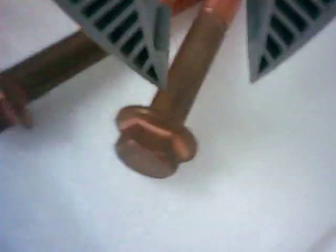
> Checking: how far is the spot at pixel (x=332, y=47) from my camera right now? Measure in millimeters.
121
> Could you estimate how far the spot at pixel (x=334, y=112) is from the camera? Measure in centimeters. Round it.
14
